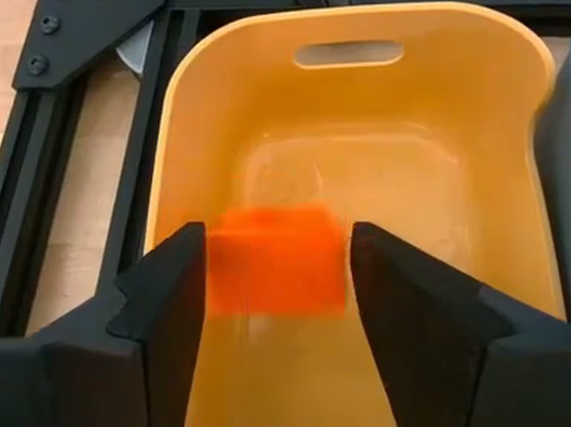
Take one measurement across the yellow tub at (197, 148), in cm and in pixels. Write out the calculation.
Actual size ≈ 10.6 cm
Edges: (149, 224), (545, 209)
Size in pixels = √((545 − 149)² + (224 − 209)²) = 396 px
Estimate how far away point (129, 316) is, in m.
0.065
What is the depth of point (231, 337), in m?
0.162
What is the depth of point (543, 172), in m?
0.135
